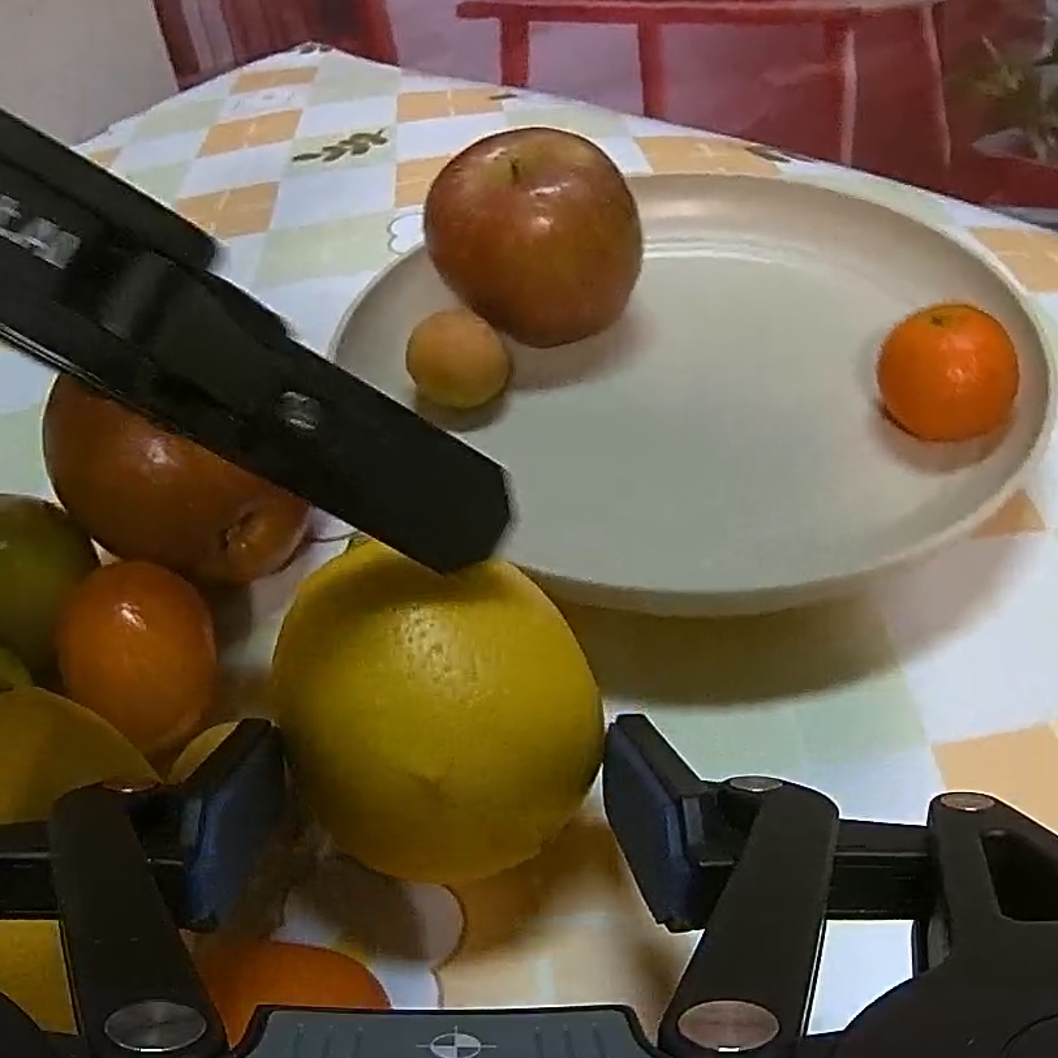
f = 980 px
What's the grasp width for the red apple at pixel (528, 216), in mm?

60 mm.

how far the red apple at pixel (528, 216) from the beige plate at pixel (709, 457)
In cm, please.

8.1 cm.

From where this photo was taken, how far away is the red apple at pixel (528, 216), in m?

0.254 m.

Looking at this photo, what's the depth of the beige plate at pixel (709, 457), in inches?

9.6 in.

